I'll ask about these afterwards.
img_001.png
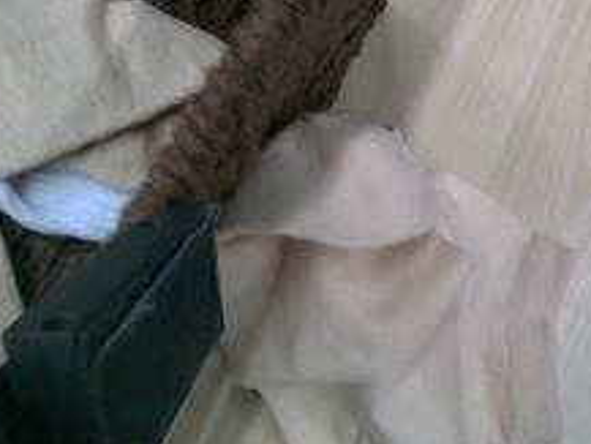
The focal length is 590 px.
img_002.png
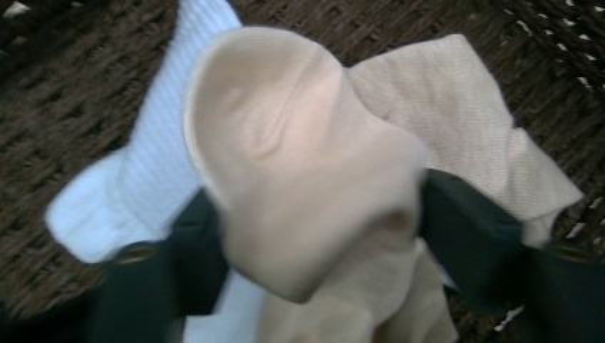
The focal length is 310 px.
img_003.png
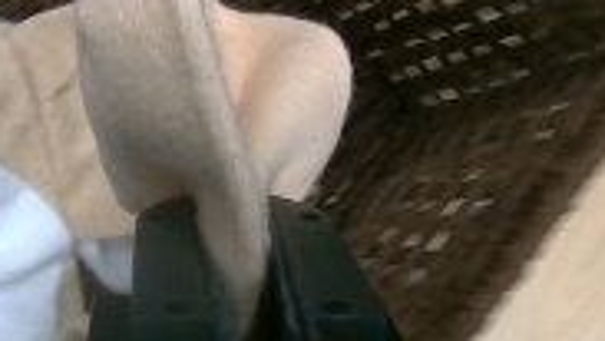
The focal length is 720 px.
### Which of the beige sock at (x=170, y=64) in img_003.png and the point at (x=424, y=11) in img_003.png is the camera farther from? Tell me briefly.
Farther: the point at (x=424, y=11) in img_003.png

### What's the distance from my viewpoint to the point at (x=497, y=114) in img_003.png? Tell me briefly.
Roughly 0.251 m.

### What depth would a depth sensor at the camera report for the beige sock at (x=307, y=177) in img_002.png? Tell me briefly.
I'd estimate 0.085 m.

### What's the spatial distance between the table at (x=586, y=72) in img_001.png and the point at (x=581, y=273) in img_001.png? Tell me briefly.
~0.087 m

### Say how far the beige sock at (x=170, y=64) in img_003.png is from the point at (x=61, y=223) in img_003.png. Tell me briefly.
Just about 0.145 m.

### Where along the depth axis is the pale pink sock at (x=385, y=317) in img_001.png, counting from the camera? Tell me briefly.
I'd say 0.164 m.

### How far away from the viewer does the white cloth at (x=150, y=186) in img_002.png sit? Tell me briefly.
Maybe 0.112 m.

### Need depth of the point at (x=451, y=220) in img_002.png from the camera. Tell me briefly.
The depth is 0.078 m.

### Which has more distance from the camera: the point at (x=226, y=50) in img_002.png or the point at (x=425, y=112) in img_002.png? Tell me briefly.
The point at (x=425, y=112) in img_002.png sits farther back.

